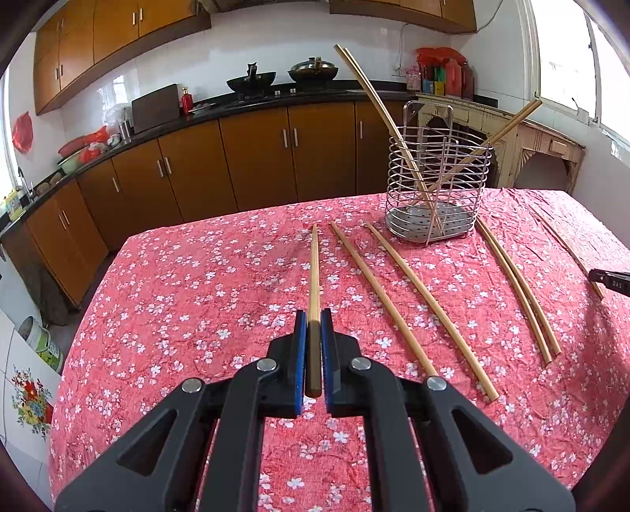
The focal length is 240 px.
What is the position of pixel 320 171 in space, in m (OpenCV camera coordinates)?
(0.033, -0.486, 1.343)

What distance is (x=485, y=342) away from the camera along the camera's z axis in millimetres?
166

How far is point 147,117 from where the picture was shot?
124.6 cm

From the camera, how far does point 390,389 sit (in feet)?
0.201

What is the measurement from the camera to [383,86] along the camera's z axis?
1.488m

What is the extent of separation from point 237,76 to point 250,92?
0.354 m

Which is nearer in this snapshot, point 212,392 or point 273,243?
point 212,392

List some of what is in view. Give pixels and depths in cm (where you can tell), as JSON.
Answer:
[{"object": "wooden chopstick", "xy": [314, 268]}, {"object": "wire utensil holder", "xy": [472, 177]}, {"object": "pink floral tablecloth", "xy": [196, 295], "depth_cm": 23.7}]

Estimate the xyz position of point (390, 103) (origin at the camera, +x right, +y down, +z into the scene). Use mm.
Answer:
(426, -858, 1131)

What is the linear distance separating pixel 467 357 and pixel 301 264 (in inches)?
7.55

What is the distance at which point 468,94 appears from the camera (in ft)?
4.144

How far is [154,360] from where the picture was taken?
17.3cm

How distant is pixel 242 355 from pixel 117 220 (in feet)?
5.492

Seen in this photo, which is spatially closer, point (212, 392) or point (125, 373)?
point (212, 392)

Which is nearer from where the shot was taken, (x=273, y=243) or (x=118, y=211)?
(x=273, y=243)

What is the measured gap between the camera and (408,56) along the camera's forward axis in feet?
4.382

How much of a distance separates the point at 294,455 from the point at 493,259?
298mm

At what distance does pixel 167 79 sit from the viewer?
1171mm
